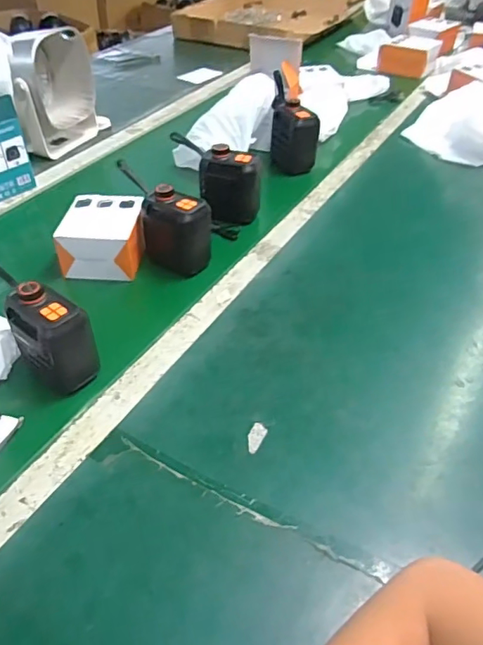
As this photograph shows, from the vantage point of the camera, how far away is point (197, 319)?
610 mm

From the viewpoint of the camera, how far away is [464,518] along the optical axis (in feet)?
1.330

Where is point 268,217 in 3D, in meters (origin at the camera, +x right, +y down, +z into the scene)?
(0.049, -0.197, 1.003)

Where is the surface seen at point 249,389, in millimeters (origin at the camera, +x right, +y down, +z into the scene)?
(8, 71, 515)

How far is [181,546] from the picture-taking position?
1.250ft

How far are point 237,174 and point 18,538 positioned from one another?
0.562 metres

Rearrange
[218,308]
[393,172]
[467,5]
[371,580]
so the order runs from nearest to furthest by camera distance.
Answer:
[371,580] < [218,308] < [393,172] < [467,5]

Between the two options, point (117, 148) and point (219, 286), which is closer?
point (219, 286)

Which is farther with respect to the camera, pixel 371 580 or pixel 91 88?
pixel 91 88

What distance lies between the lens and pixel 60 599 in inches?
13.53

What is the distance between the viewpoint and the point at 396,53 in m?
1.436

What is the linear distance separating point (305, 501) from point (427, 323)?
0.301 m

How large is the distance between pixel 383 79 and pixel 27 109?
81.3cm

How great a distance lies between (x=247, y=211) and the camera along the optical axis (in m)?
0.779

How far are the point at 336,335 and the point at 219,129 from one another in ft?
1.575

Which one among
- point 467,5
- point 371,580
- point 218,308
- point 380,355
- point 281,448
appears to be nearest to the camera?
point 371,580

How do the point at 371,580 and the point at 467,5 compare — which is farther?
the point at 467,5

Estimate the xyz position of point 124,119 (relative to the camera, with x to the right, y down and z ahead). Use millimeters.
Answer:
(-259, -436, 1137)

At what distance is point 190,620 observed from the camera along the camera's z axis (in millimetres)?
338

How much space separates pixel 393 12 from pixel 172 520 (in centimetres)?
185.2

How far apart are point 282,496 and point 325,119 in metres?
0.890

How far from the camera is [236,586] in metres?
0.358

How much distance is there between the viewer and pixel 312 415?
1.614 feet
